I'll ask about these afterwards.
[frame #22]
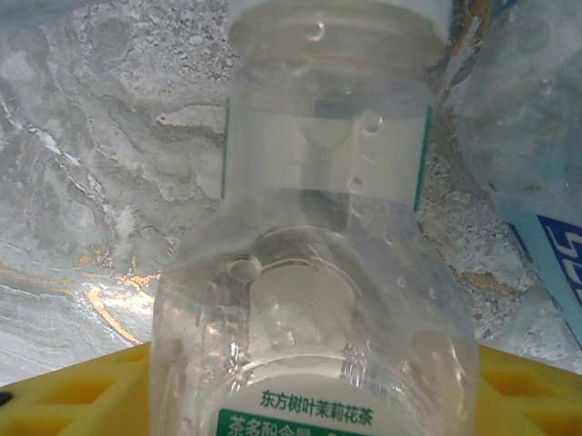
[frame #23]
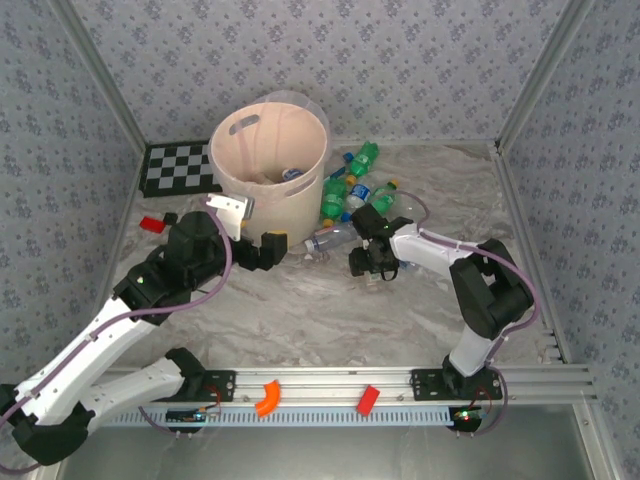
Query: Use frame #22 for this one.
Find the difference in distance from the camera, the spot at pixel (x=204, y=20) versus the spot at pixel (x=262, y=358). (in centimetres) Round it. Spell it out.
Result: Three centimetres.
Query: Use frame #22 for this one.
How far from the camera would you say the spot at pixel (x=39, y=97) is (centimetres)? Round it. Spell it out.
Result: Ten centimetres.
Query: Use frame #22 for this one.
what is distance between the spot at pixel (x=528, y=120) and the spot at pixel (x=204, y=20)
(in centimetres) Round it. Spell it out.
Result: Nine centimetres.
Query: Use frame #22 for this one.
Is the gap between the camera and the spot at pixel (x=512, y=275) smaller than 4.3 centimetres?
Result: No.
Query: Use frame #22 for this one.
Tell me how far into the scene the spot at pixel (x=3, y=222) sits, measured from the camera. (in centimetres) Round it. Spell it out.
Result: Eleven centimetres.
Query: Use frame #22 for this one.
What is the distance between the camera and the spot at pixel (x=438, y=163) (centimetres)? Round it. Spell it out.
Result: Ten centimetres.
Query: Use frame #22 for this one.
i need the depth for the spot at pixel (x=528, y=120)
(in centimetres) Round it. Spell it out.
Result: Ten centimetres.
